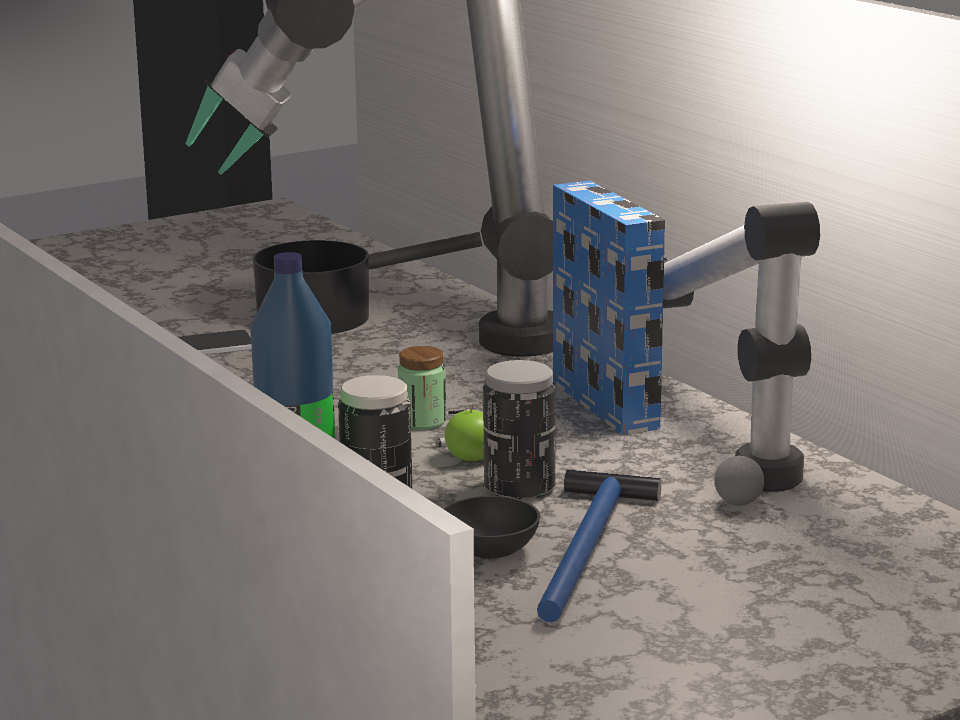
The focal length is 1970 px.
Q1. Taking 20 feet as the threshold, is the jar at pixel [378, 423] beyond it from the camera?
A1. No.

Q2. depth check: the point at [592, 170] beyond the ball at pixel [739, 480]?
A2. Yes.

Q3. Tell me which of the point at [939, 34] and the pot at pixel [350, 281] is more distant from the lens.
A3. The pot at pixel [350, 281].

